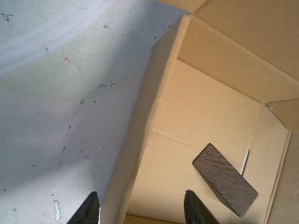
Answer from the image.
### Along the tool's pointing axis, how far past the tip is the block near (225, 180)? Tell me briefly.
5.3 centimetres along the approach axis.

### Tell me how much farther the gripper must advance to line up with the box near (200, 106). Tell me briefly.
Approximately 8.4 centimetres.

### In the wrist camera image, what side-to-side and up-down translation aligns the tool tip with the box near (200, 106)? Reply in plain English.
Needs 6.5 centimetres to the right and 1.7 centimetres up to point at the box near (200, 106).

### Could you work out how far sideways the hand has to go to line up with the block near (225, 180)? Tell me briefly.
Roughly 9.3 centimetres to the right.

